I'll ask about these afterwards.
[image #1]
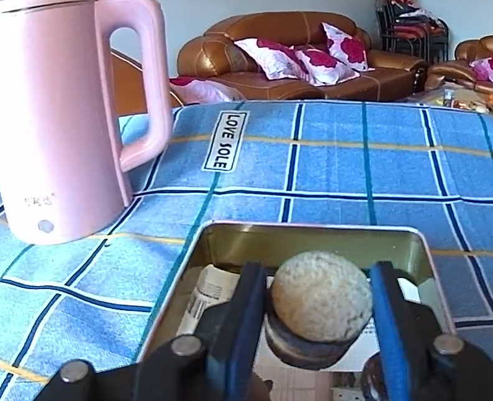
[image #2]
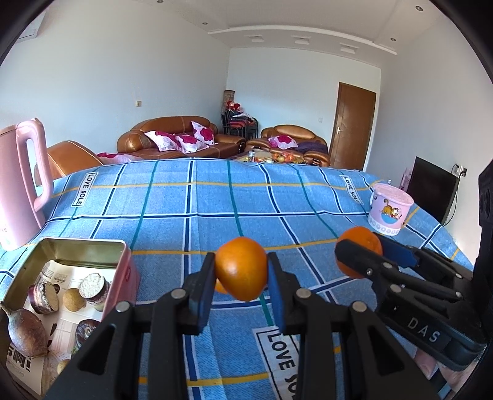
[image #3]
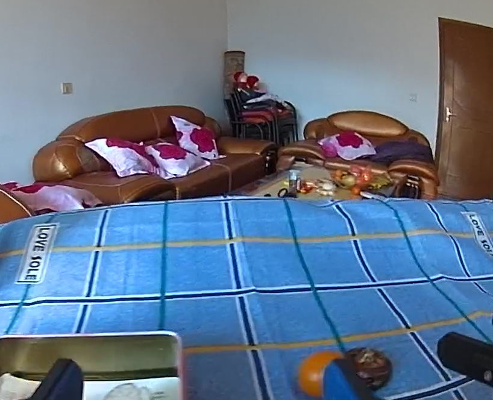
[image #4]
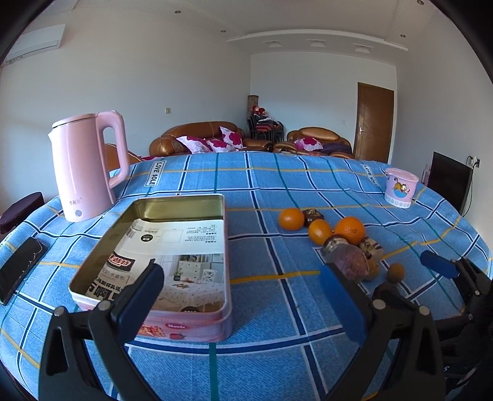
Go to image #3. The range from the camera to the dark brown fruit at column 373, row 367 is 24 cm.
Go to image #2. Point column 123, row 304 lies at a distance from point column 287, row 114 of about 434 cm.
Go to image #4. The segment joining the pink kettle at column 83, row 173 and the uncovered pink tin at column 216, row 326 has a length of 37 cm.
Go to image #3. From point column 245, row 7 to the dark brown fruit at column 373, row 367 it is 483 cm.
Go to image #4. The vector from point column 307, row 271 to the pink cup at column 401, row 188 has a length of 37 cm.
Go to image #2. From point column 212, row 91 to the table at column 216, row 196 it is 407 cm.
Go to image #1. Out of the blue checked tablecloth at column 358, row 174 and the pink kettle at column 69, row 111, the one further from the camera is the blue checked tablecloth.
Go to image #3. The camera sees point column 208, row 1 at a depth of 402 cm.
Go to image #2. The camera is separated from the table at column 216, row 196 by 33 cm.
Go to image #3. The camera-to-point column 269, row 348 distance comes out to 29 cm.
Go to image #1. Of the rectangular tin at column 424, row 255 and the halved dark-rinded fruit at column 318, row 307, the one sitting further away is the rectangular tin.
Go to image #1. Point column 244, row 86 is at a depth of 206 cm.
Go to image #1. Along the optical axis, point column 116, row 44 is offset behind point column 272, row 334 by 201 cm.
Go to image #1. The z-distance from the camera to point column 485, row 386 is 6 cm.
